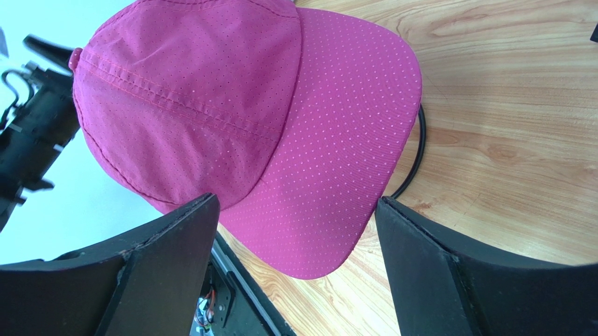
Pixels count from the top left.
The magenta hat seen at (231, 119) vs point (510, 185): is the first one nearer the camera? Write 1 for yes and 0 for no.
1
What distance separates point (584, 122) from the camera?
7.0 inches
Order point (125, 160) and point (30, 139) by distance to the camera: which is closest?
Point (125, 160)
